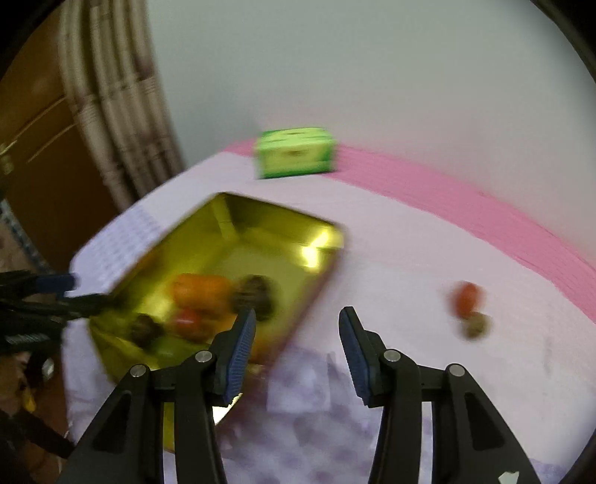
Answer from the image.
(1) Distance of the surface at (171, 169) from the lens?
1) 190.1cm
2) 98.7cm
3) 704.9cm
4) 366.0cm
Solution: 2) 98.7cm
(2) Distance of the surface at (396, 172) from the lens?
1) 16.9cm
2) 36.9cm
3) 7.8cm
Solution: 2) 36.9cm
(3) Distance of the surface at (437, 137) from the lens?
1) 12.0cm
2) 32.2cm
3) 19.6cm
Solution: 2) 32.2cm
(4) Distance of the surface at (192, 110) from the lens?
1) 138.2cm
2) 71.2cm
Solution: 2) 71.2cm
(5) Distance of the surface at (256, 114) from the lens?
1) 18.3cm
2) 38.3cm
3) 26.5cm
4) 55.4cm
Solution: 4) 55.4cm
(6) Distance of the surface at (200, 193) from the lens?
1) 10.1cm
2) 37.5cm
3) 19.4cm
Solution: 2) 37.5cm
